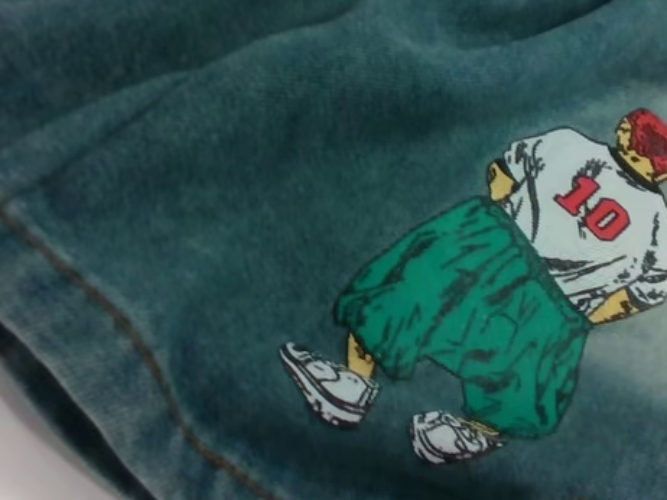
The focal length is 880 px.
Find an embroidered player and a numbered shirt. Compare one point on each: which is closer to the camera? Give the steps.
Embroidered player: pixel (494, 291), depth ≈ 22.0 cm
Numbered shirt: pixel (599, 229), depth ≈ 24.4 cm
Depths: 22.0 < 24.4
Closer to the camera: embroidered player
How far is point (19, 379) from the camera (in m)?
0.18
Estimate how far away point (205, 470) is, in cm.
17.8
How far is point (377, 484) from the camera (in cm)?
19.2
